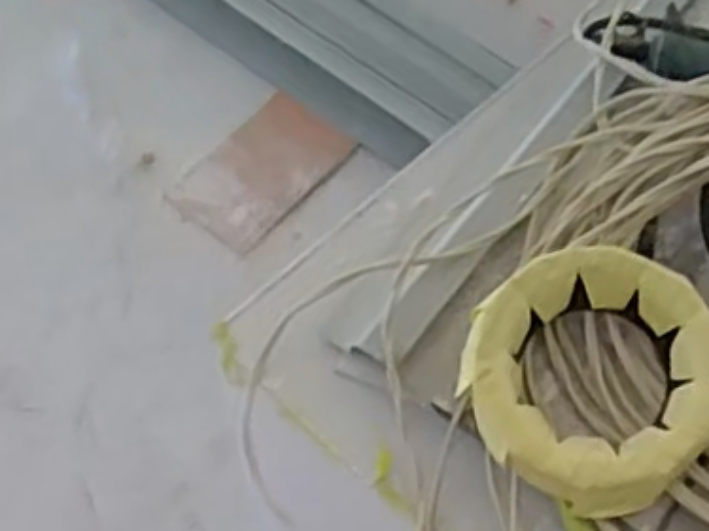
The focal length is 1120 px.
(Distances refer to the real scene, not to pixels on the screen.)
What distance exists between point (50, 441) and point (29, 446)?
0.029 metres

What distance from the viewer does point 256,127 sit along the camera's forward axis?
1.718m

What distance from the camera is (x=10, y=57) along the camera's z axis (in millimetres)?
1841

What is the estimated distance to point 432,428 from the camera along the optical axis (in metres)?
0.595

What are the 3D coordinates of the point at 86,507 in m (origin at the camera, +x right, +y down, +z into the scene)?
(-0.351, 0.316, 1.440)

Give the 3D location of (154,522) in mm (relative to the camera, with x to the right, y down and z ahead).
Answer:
(-258, 330, 1421)

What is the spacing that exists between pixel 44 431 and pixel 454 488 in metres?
1.033

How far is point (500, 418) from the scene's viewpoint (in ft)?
1.778

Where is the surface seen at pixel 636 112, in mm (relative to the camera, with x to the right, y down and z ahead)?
(154, -84, 620)

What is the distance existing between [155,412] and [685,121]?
1054 millimetres

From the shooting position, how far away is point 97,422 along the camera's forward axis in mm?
1506

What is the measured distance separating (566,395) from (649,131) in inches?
5.90

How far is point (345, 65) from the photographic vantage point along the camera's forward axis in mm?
1750

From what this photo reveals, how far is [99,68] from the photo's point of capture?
179.3cm

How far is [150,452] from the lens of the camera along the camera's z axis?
4.837ft

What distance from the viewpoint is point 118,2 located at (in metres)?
1.843

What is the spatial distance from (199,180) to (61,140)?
24.9 cm

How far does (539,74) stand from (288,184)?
98.0cm
